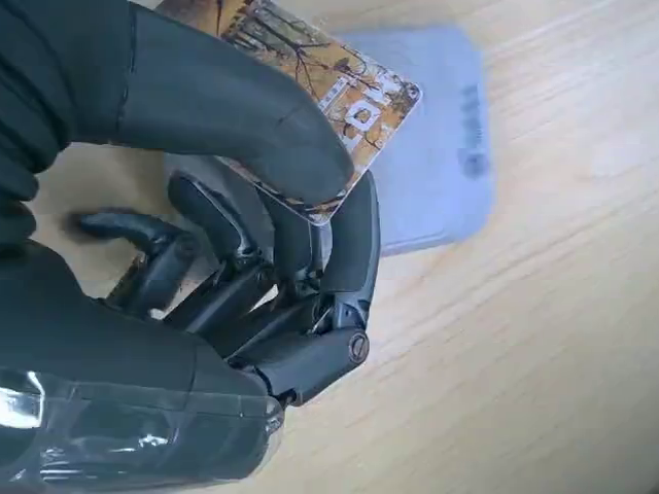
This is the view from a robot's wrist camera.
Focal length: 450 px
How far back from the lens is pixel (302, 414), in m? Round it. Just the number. 0.21
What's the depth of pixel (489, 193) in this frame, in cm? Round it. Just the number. 22
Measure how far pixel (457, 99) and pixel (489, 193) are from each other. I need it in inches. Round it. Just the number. 2
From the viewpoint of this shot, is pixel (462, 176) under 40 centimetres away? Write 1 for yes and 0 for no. 1
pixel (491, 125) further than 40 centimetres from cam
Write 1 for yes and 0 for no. 0
